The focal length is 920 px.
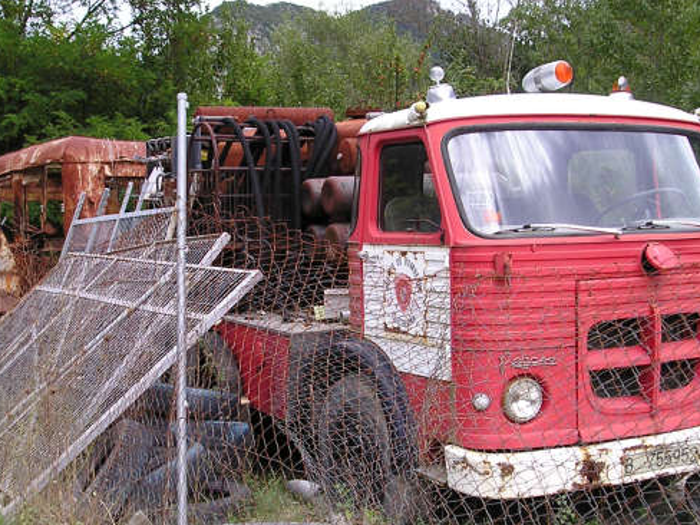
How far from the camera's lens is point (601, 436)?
4.48m

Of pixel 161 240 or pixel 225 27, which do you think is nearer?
pixel 161 240

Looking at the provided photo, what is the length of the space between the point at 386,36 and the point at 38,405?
69.9ft

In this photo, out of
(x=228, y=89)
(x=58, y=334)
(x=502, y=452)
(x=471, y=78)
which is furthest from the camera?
(x=228, y=89)

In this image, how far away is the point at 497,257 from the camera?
4.46 m

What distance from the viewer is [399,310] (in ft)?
16.5

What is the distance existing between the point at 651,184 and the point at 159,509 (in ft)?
10.7

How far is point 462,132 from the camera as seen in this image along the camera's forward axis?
5000 millimetres

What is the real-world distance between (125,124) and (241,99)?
3.08m

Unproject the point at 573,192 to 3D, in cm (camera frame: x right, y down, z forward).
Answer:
(116, -36, 492)

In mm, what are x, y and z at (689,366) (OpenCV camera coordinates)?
(1735, 536, 4798)

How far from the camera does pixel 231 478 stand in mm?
5647

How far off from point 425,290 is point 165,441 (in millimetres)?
1969

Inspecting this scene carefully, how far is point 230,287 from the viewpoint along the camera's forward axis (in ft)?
17.0

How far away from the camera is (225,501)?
5.12 meters

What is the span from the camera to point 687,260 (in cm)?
486

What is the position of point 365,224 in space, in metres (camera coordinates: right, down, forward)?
(0.09, -0.22, 5.53)

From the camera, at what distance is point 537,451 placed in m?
4.35

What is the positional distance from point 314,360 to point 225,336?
57.5 inches

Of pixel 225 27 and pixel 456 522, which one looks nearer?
pixel 456 522

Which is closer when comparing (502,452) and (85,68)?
(502,452)

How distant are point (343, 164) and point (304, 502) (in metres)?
2.88

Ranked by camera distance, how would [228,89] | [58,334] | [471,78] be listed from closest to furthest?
1. [58,334]
2. [471,78]
3. [228,89]
